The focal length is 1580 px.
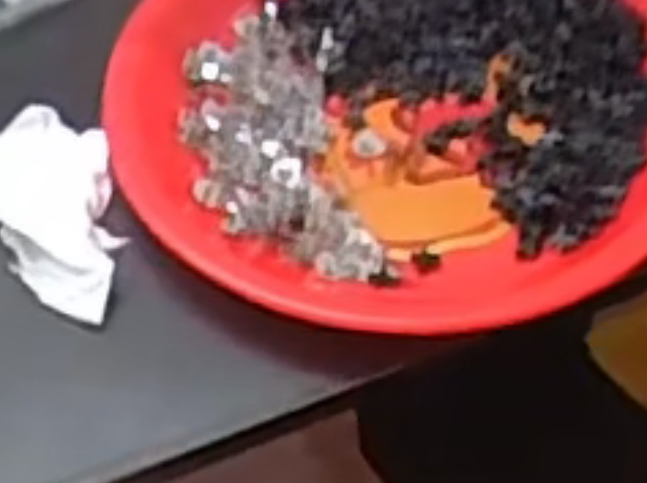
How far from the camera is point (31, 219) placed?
59.5 centimetres

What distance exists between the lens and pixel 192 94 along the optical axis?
2.106ft

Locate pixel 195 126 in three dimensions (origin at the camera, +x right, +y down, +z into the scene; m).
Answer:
(-0.051, -0.046, 0.631)

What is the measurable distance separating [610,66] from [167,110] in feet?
0.58

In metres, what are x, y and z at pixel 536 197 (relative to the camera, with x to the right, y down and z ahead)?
(0.080, -0.016, 0.597)

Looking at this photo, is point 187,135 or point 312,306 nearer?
point 312,306

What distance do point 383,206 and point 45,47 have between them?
0.539 feet

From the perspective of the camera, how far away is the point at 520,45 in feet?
2.13

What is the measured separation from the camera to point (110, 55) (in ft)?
2.13

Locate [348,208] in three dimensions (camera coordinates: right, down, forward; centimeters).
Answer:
(0.9, -1.3, 60.8)

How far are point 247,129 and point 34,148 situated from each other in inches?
3.38

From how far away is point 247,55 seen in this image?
657 millimetres

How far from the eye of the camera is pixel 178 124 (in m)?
0.63

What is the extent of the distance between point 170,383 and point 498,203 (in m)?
0.14

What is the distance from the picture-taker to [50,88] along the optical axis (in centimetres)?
64.7

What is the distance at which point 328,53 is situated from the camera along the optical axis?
0.65 meters

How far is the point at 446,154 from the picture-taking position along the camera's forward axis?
61.8 cm

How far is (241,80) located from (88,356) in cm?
14.1

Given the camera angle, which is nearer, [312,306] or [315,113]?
[312,306]

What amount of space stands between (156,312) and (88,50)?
13.9 cm

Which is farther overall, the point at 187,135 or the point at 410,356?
the point at 187,135
